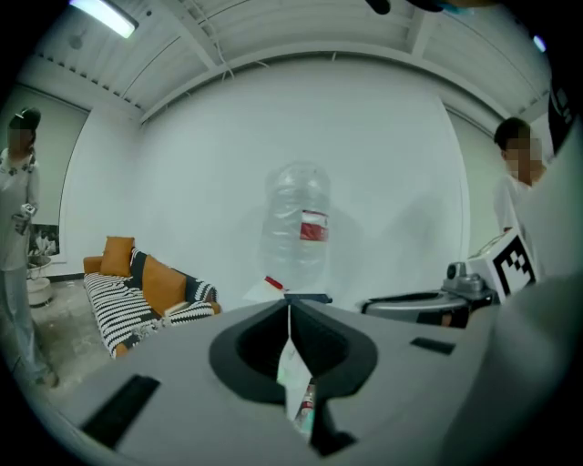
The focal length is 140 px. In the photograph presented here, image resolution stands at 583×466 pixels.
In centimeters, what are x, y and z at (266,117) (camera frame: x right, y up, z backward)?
(-18.5, 83.4, -81.0)

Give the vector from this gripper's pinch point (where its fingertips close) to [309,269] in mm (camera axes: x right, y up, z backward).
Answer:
(51, -74, -356)

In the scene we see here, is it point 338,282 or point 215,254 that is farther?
point 215,254

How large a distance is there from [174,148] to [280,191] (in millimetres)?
1481

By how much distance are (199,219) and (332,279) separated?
0.97 m

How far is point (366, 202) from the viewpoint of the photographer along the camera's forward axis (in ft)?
2.18

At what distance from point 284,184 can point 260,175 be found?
43.5 cm

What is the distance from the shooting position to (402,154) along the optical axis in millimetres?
622

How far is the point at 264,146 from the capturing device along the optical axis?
0.80 m

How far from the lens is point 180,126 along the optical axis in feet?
3.38

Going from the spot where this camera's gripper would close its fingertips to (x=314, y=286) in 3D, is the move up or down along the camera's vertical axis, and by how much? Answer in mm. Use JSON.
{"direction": "down", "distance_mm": 166}

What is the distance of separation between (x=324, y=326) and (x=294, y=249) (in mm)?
382

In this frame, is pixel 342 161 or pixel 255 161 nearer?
pixel 342 161

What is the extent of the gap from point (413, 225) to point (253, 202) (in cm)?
92.1

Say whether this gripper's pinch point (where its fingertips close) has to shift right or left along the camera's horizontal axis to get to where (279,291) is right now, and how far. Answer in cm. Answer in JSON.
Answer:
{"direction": "left", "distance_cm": 5.5}

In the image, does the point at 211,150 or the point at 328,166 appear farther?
the point at 211,150

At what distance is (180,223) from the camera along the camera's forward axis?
928 mm

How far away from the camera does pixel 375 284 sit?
0.63 m

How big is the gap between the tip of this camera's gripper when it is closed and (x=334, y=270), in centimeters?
62.6

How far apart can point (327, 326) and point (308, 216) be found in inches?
15.58

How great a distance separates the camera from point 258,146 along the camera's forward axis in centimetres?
81.1

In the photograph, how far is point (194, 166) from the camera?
3.042 ft

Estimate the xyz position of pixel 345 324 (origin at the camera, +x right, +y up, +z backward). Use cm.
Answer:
(2.9, -5.0, -6.5)

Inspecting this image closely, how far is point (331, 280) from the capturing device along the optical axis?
0.68 m

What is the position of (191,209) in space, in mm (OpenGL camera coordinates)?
(-765, 181, -907)
